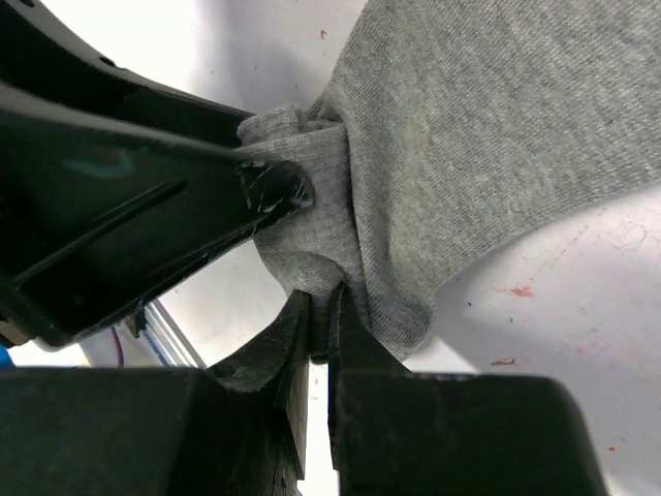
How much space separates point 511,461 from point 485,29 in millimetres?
95

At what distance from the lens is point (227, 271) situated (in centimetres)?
24.8

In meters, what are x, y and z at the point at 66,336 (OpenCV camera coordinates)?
(-0.077, 0.025, 0.113)

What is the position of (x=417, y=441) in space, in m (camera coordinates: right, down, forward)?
(0.006, 0.015, 0.030)

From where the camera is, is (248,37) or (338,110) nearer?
(338,110)

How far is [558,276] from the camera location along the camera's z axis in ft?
0.358

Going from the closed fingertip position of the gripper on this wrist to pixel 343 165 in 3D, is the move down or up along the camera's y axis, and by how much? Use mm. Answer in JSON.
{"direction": "up", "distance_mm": 44}

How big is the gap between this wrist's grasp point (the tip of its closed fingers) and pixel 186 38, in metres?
0.142

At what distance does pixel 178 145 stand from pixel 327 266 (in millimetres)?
58

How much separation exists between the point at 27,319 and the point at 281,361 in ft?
0.260

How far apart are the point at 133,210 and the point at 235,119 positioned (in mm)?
52

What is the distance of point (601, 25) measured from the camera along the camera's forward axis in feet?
0.265

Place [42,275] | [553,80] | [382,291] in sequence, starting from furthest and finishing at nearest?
[382,291] > [42,275] > [553,80]

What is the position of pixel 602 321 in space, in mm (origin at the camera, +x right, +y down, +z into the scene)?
(69, 20, 105)

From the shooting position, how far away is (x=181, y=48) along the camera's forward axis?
198 mm

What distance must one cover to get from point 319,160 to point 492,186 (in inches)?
2.01

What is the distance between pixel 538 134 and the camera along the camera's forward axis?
9.4 centimetres

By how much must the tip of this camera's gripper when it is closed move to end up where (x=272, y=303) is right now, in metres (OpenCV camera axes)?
(-0.031, 0.013, 0.075)

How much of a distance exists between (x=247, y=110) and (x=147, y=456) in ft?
0.556

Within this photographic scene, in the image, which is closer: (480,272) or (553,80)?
(553,80)

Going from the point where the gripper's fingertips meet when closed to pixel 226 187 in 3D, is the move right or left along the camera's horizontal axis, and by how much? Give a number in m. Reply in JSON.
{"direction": "left", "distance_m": 0.026}

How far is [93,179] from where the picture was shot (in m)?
0.109

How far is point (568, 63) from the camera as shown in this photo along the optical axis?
8.6cm

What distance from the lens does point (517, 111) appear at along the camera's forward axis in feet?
0.312

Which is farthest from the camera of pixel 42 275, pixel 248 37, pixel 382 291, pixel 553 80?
pixel 248 37

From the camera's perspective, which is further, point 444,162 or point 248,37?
point 248,37

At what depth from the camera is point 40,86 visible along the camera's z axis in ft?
0.443
